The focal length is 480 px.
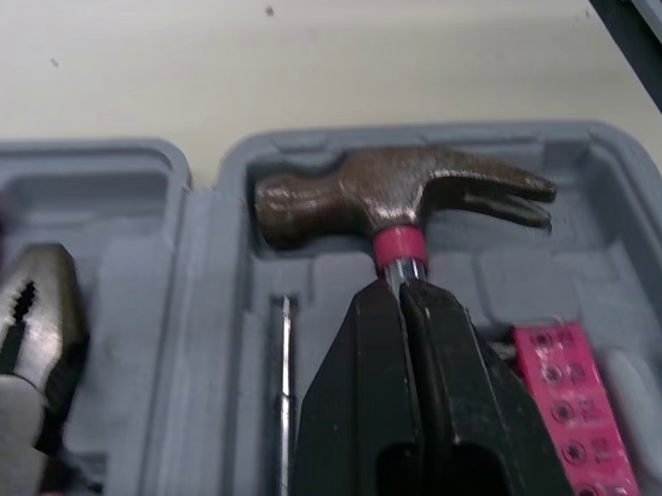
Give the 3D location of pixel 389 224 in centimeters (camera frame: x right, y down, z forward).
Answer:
(1.4, -0.6, 11.4)

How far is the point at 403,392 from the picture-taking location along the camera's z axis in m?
0.063

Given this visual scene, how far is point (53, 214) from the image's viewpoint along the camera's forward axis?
13.6 centimetres

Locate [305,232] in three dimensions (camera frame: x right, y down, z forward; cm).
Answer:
(-0.6, -0.4, 12.5)

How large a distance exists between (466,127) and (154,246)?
0.090m

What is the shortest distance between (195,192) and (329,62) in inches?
3.40

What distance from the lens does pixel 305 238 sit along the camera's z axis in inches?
4.96

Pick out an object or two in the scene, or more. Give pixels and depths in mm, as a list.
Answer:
- hammer [379, 201]: 117 mm

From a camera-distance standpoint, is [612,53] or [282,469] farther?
[612,53]

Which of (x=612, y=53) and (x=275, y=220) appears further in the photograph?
(x=612, y=53)

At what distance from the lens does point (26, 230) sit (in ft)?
0.444

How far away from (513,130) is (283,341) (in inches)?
3.44

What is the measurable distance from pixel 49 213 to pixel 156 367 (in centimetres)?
6.4

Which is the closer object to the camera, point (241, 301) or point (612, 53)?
point (241, 301)

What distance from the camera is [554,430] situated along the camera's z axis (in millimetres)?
91

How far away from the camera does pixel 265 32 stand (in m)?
0.195

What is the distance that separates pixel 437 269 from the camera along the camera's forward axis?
0.115 m

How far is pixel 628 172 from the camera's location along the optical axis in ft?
0.408
